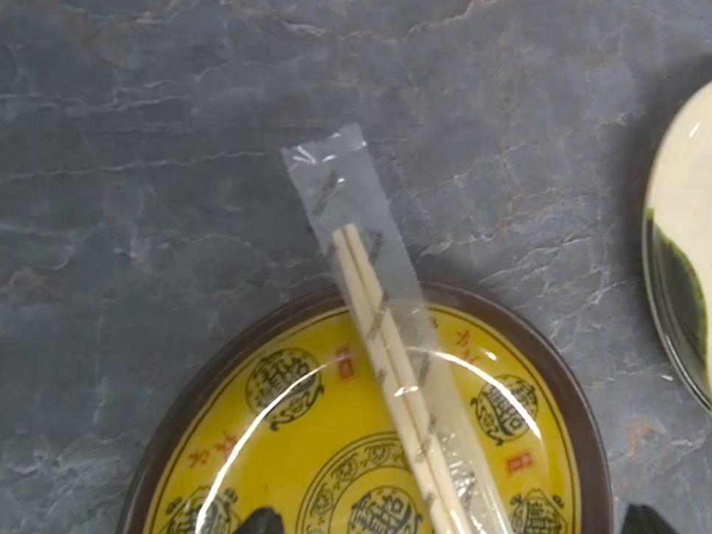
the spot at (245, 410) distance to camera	16 cm
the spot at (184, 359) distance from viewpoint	17 cm
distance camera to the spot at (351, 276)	15 cm
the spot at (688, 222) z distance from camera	19 cm
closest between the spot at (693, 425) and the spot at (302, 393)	the spot at (302, 393)
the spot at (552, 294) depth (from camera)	18 cm
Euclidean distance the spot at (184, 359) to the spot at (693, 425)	20 cm
